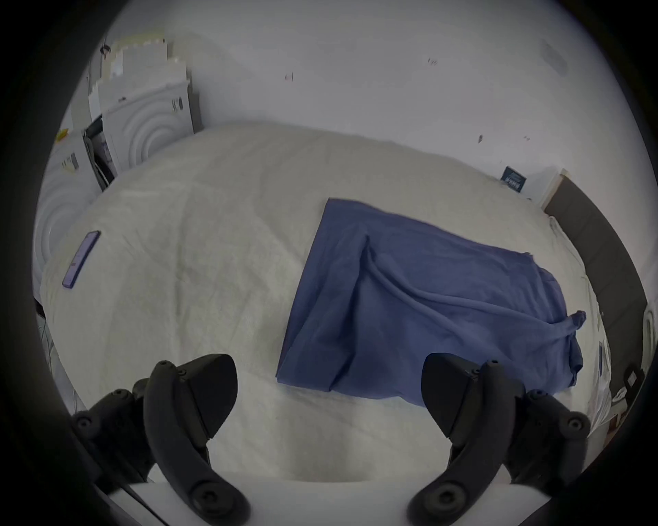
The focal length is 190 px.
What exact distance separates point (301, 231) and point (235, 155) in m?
0.386

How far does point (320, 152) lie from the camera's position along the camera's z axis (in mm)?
512

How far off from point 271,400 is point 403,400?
5.17 inches

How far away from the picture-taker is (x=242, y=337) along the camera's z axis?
0.184 m

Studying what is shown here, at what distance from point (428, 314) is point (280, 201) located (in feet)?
0.964

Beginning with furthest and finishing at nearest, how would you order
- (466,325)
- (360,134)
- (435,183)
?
(360,134)
(435,183)
(466,325)

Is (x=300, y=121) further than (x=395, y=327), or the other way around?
(x=300, y=121)

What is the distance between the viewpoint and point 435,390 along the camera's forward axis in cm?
7.1

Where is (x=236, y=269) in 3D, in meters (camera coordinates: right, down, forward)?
(-0.121, 0.008, 0.234)

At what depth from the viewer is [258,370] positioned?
0.544ft

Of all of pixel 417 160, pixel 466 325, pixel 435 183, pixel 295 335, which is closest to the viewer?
pixel 295 335

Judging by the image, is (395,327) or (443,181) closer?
(395,327)

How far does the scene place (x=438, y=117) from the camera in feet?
2.095

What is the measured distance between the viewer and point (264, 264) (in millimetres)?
243

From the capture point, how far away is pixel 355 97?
0.678m

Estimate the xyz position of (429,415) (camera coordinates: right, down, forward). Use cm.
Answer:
(10.6, 16.1, 14.6)

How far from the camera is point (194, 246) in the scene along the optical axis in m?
0.249

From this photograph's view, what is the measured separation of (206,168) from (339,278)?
1.498 ft

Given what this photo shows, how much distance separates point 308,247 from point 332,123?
2.813ft

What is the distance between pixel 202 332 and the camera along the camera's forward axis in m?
0.179

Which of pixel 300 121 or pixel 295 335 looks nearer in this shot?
pixel 295 335

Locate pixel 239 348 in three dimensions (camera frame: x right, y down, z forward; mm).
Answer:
(-93, 88, 176)

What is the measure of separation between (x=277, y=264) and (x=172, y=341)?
0.165 m
